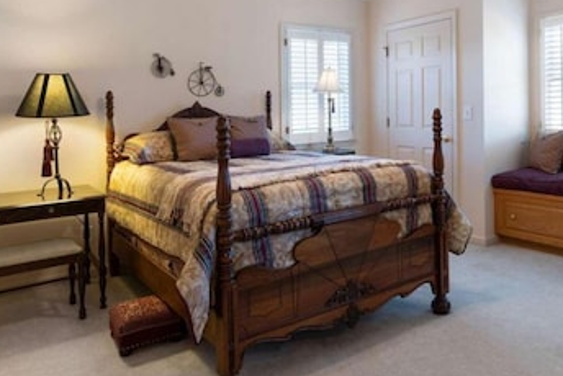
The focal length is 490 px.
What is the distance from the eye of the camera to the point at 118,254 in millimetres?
3854

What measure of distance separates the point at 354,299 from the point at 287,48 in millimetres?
2861

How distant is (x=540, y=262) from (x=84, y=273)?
3.35m

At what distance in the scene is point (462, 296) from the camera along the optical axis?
326 cm

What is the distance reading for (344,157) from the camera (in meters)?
3.37

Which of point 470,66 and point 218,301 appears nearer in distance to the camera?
point 218,301

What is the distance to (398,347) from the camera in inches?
105

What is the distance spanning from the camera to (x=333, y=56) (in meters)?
5.07

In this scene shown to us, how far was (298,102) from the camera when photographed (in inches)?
192

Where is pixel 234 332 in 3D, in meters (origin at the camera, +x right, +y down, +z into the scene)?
(-0.20, 0.63, 2.29)

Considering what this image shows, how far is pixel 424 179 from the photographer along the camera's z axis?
2929 millimetres

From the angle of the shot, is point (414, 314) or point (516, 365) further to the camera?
point (414, 314)

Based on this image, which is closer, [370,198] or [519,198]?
[370,198]

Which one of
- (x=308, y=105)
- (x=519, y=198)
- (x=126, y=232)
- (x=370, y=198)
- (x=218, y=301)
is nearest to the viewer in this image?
(x=218, y=301)

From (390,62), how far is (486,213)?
6.11 ft

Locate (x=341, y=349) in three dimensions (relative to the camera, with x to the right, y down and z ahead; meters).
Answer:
(0.33, 0.83, 2.68)

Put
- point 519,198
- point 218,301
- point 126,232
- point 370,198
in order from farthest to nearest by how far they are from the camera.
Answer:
point 519,198 > point 126,232 > point 370,198 > point 218,301

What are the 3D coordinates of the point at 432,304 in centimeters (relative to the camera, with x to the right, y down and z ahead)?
(95, 71, 308)

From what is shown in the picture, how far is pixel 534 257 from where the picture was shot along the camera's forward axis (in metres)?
3.99

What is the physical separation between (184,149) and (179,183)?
1138 millimetres

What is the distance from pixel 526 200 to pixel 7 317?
3.94 metres

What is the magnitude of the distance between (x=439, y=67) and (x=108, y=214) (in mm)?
3167

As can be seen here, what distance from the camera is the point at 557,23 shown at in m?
4.24
